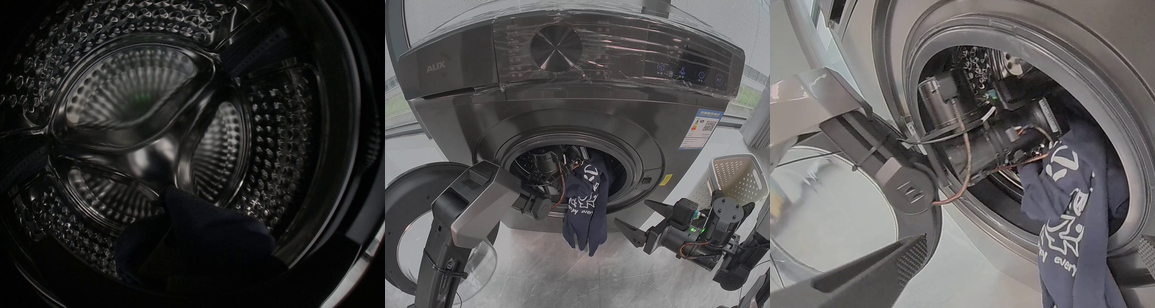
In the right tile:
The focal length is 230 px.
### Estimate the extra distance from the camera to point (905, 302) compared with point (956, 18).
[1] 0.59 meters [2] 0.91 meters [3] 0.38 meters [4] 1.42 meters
1

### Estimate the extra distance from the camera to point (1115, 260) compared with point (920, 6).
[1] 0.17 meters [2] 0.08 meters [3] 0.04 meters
3

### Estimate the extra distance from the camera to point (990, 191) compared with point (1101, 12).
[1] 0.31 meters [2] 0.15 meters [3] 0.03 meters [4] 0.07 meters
1

